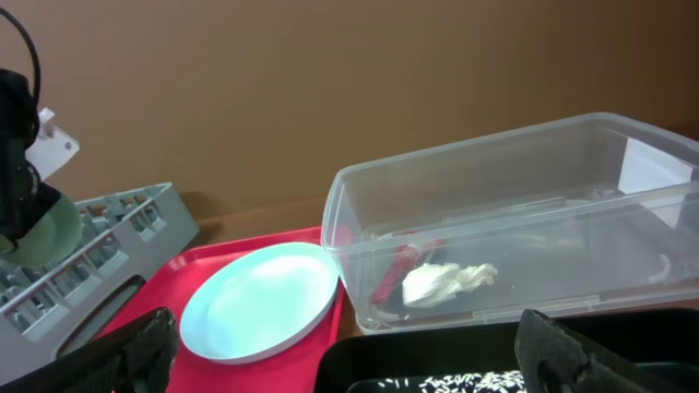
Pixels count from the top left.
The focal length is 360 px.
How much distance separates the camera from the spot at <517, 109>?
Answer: 21.6 inches
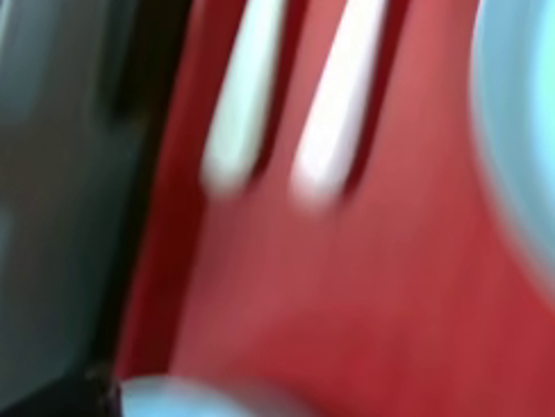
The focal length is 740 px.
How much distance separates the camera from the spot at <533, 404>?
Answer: 9.4 inches
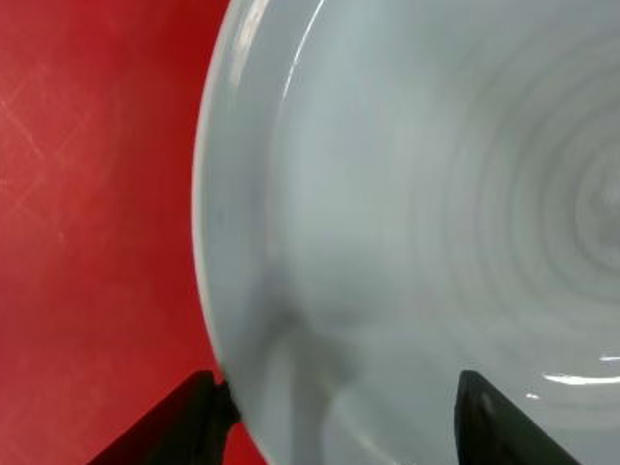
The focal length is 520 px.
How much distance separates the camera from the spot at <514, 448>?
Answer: 2.5 inches
